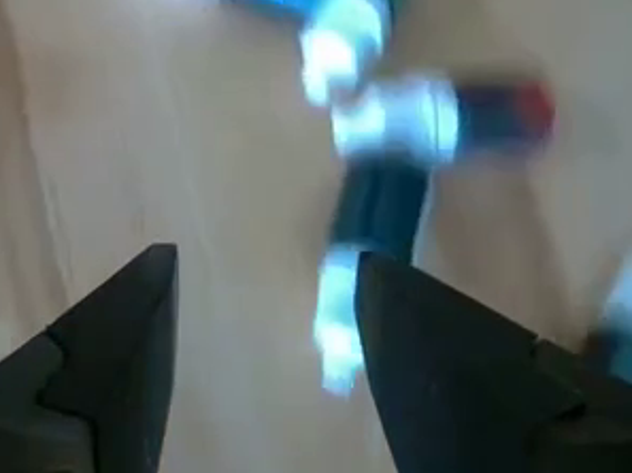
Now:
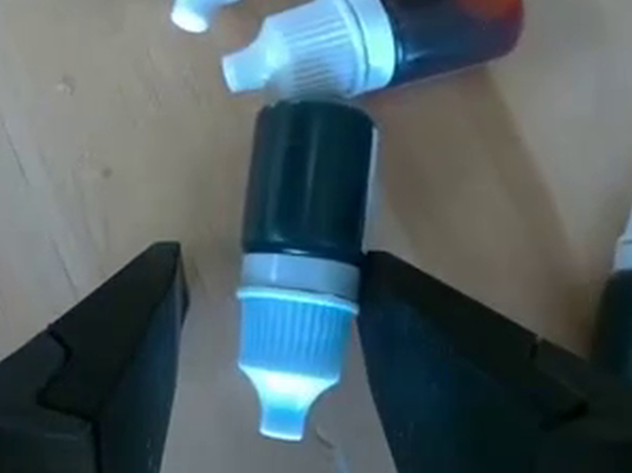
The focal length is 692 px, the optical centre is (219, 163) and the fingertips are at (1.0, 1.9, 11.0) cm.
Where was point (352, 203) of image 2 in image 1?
[409, 233]
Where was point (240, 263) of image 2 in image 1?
[322, 264]
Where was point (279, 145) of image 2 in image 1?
[366, 186]
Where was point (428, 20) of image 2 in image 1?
[486, 117]
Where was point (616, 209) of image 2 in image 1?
[606, 268]
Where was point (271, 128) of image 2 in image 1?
[359, 173]
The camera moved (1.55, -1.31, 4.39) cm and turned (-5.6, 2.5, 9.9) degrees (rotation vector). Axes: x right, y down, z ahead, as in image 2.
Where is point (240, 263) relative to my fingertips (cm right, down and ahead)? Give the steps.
Match in image 1: (322, 264)
Lens distortion: small
Corrected for the turn = (322, 264) rotated by (5.6, -2.5, -9.9) degrees = (301, 179)
Parallax in y = 179 - 263 = -84 px
Pixels from centre = 179 - 163 = 16 px
Depth = (focal length * move down - pixels from centre * move ahead) / parallax = (692 * (-1.31) - 16 * 4.39) / (-84) = (-906.52 - 70.24) / (-84) = -976.76 / (-84) = 11.6 cm
Right of the camera = (x - centre x) * depth / focal length = (240 - 219) * 11.6 / 692 = 0.4 cm
Down from the camera = (y - centre y) * depth / focal length = (263 - 163) * 11.6 / 692 = 1.7 cm
From the fingertips = (right, down, depth) - fingertips = (0.4, 1.7, 11.6) - (1.0, 1.9, 11.0) = (-0.6, -0.2, 0.6) cm
If I closed now, would that point be between the fingertips? maybe
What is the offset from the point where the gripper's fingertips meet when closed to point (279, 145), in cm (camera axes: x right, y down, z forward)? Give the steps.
Match in image 1: (366, 186)
Lens distortion: small
Corrected for the turn = (366, 186) rotated by (5.6, -2.5, -9.9) degrees = (331, 96)
Parallax in x = 331 - 279 = 52 px
Pixels from centre = 331 - 219 = 112 px
Depth = (focal length * move right - pixels from centre * move ahead) / parallax = (692 * 1.55 - 112 * 4.39) / 52 = (1072.6 - 491.68) / 52 = 580.92 / 52 = 11.2 cm
Right of the camera = (x - centre x) * depth / focal length = (279 - 219) * 11.2 / 692 = 1.0 cm
Down from the camera = (y - centre y) * depth / focal length = (145 - 163) * 11.2 / 692 = -0.3 cm
From the fingertips = (right, down, depth) - fingertips = (1.0, -0.3, 11.2) - (1.0, 1.9, 11.0) = (0.0, -2.2, 0.2) cm
If I closed now, would that point be between the fingertips? no
